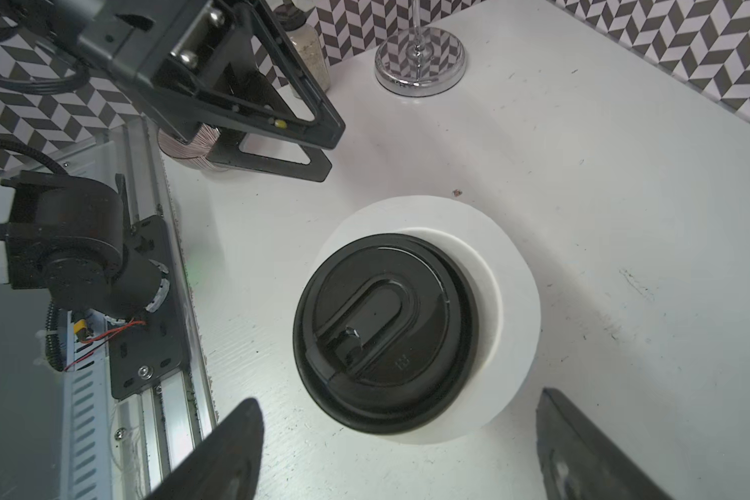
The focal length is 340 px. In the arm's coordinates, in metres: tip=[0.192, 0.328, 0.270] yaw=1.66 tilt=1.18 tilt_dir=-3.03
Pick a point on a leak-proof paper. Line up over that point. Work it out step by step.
Leak-proof paper: pixel (505, 273)
Where the gripper would land: (389, 493)
Gap right in the image ≈ 0.074 m
Gap up in the image ≈ 0.087 m
Image right, in the arm's axes = (cos(yaw), sin(yaw)) = (cos(1.66), sin(1.66)) = (-0.089, 0.996)
Image up, in the arm's axes = (-sin(yaw), cos(yaw)) = (-0.996, -0.089)
Move = gap right × image right + gap up × image up = 0.074 × (-0.089, 0.996) + 0.087 × (-0.996, -0.089) = (-0.093, 0.066) m
Goal = tip + move = (0.192, 0.328) + (-0.093, 0.066) = (0.099, 0.394) m
Length of the move = √((-0.093)² + 0.066²) = 0.114 m
Lined up to begin with (within 0.02 m)? 0.114 ≥ 0.02, so no
